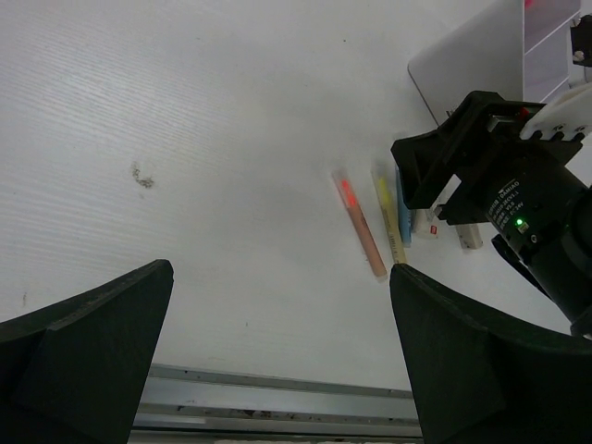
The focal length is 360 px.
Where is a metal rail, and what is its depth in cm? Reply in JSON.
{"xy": [277, 388], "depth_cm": 32.2}
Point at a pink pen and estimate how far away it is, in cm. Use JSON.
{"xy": [359, 227], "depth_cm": 34.8}
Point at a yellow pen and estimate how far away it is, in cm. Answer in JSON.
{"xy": [388, 214], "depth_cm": 35.9}
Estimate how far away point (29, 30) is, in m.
0.257
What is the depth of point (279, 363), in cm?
31.9
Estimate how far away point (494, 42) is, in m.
0.293
